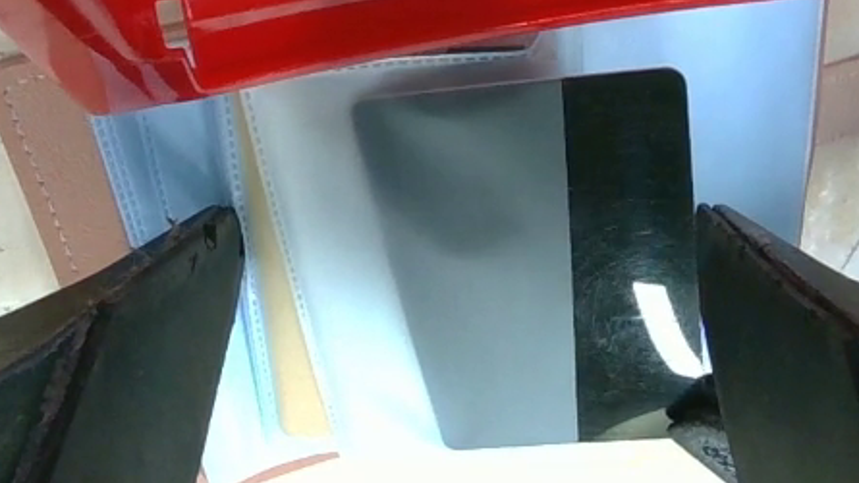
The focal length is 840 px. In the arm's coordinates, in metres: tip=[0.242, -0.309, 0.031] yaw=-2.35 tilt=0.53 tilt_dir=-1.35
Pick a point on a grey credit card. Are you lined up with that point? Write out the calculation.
Grey credit card: pixel (531, 178)
Where the gripper would land: (463, 227)
Gap right in the picture ≈ 0.011 m
Gap up in the picture ≈ 0.010 m
Picture right, in the arm's axes = (cos(yaw), sin(yaw)) = (cos(-2.35), sin(-2.35)) = (-0.703, -0.711)
Picture up, in the arm's axes = (-sin(yaw), cos(yaw)) = (0.711, -0.703)
Move = gap right * picture right + gap up * picture up = 0.011 * (-0.703, -0.711) + 0.010 * (0.711, -0.703) = (-0.001, -0.015) m
Target = tip + move = (0.242, -0.309) + (-0.001, -0.015) = (0.241, -0.324) m
Length of the move = sqrt((-0.001)^2 + (-0.015)^2) = 0.015 m
Lined up (within 0.02 m)? 0.015 < 0.02, so yes
